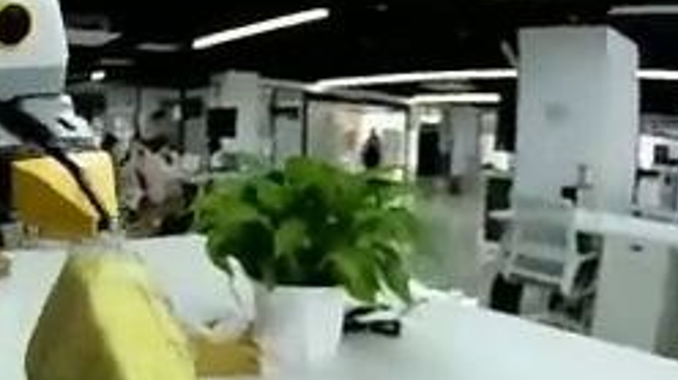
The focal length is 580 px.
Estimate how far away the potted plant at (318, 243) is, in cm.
88.8
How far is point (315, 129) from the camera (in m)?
5.798
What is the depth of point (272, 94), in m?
5.836
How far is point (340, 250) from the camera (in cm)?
81.7
